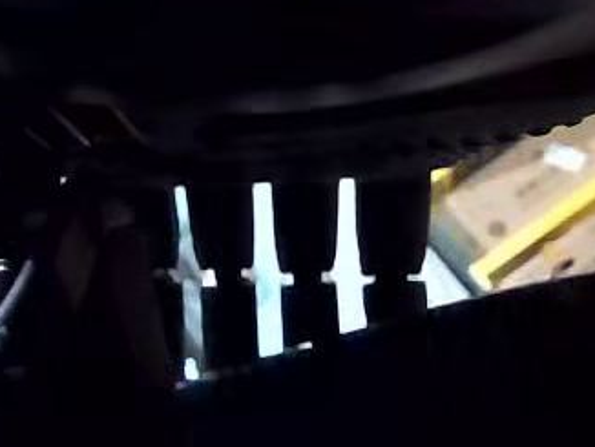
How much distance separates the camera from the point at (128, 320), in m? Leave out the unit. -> 0.061
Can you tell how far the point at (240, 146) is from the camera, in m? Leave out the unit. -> 0.057
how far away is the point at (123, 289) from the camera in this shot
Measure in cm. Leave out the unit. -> 6.1
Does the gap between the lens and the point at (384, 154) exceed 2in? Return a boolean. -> True
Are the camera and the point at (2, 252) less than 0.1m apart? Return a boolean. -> True
